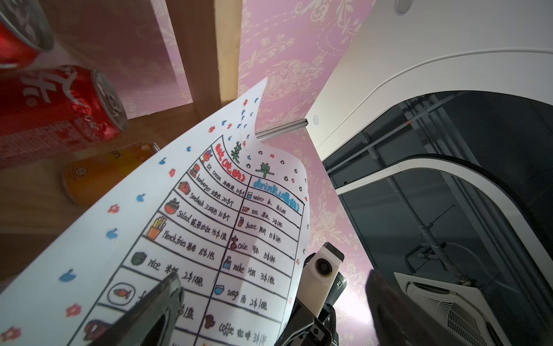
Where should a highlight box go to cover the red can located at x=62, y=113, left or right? left
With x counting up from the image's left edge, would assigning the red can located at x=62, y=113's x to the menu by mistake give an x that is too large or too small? too small
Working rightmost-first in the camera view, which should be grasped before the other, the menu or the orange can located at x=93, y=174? the menu
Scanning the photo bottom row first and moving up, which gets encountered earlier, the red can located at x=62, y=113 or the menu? the menu
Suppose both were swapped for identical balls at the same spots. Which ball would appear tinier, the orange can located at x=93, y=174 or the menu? the orange can
